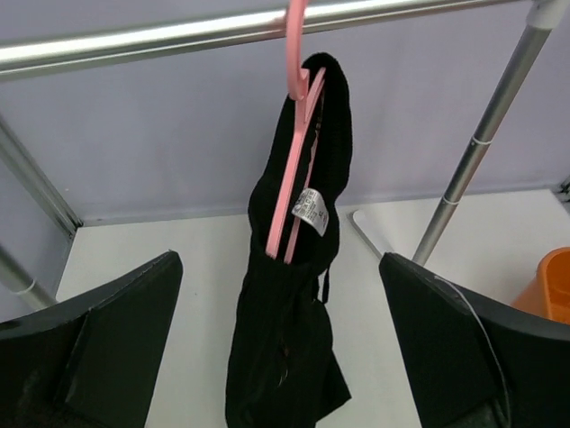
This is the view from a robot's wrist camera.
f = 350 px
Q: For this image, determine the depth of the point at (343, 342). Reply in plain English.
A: The camera is separated from the point at (343, 342) by 602 mm.
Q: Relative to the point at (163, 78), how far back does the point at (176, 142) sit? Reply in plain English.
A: The range offset of the point at (176, 142) beyond the point at (163, 78) is 99 mm.
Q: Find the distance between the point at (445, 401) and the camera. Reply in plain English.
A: The point at (445, 401) sits 92 mm from the camera.
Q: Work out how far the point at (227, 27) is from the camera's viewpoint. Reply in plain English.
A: From the lens, the point at (227, 27) is about 205 mm away.
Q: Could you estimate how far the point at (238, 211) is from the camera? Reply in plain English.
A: From the viewpoint of this photo, the point at (238, 211) is 793 mm away.
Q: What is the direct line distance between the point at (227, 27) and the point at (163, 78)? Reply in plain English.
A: The distance of the point at (227, 27) from the point at (163, 78) is about 395 mm.
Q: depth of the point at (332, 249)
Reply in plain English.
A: From the lens, the point at (332, 249) is about 333 mm away.
